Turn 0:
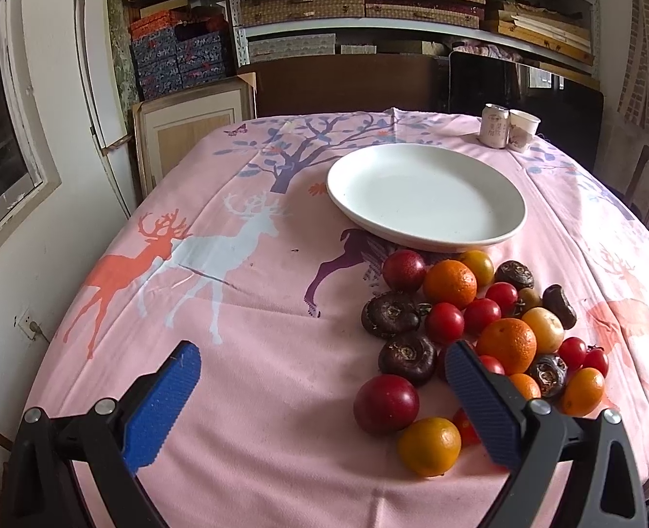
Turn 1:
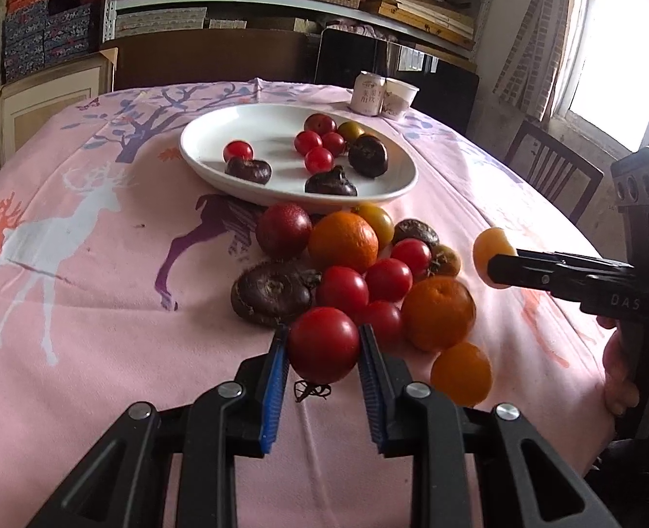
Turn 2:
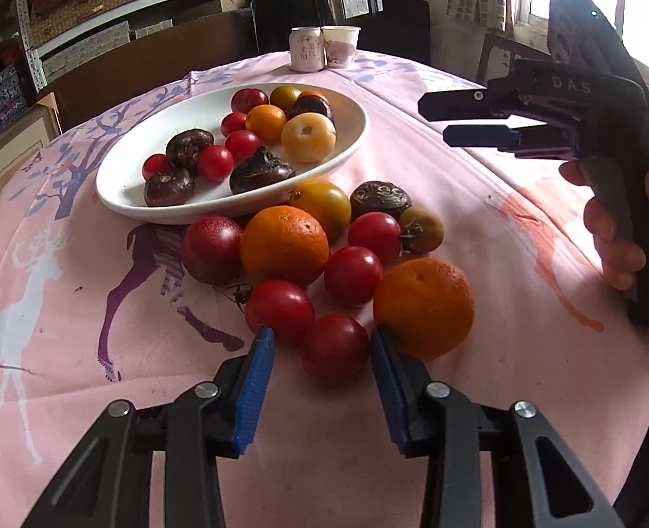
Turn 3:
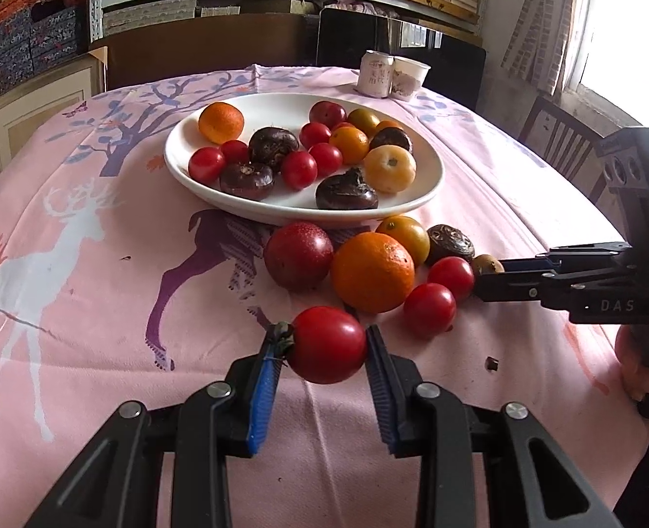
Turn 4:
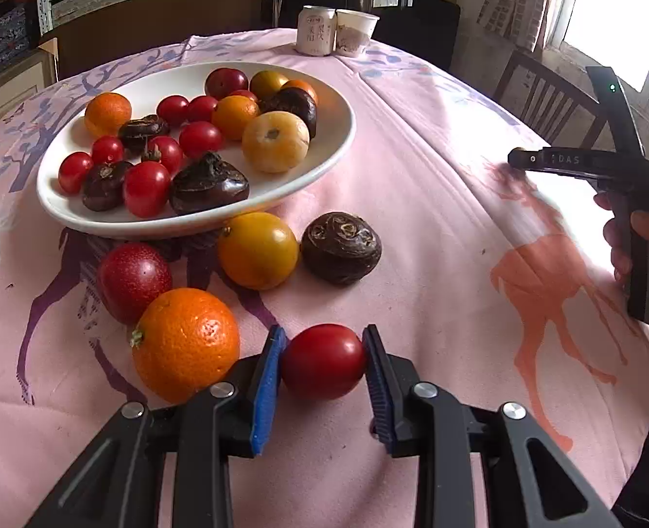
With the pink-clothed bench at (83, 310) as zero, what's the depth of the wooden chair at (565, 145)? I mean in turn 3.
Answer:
537 mm
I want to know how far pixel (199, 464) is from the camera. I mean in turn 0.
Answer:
151 mm
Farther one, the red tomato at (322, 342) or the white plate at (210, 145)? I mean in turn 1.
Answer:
the white plate
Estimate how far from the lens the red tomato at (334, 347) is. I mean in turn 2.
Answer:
115 mm
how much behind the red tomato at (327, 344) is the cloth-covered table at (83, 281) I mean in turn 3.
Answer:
51 mm
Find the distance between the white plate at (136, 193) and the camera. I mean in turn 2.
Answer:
221 mm
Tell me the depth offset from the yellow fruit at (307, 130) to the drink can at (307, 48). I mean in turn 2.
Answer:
224 mm
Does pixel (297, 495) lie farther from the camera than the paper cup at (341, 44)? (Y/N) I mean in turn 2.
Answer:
N
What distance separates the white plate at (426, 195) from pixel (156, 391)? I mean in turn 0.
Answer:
380 mm
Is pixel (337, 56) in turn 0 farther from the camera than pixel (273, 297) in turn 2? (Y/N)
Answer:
Y
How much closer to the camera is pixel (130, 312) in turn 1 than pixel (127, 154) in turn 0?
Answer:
1086 mm
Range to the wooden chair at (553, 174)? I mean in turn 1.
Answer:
761 mm
